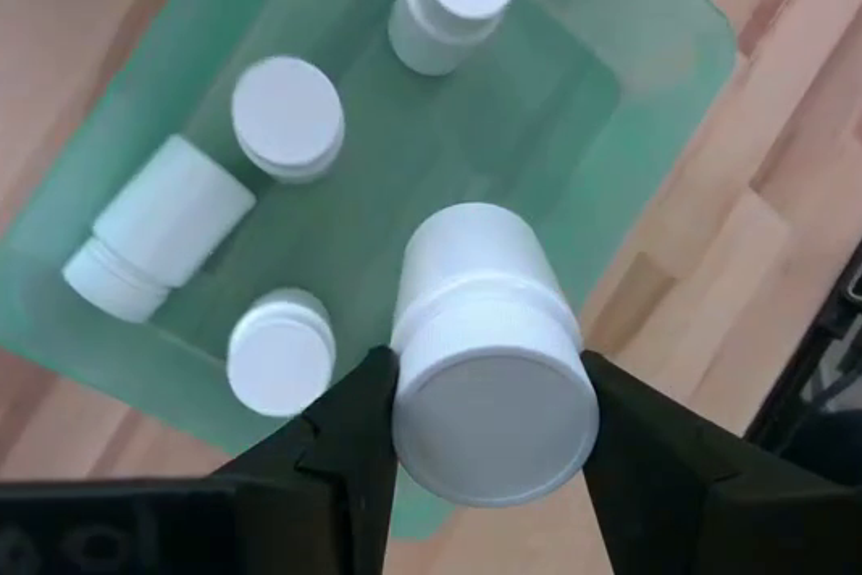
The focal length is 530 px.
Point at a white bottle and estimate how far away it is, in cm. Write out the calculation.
Location: (181, 204)
Edge pixels: (94, 305), (217, 163)
Span in the image = √((217 - 94)² + (305 - 163)²) = 188 px
Physical span ≈ 7.1 cm
Depth = focal length × physical span / span in the image = 530 × 7.1 / 188 = 20.0 cm
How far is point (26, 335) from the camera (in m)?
0.226
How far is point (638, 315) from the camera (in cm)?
30.1
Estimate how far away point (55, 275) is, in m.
0.226
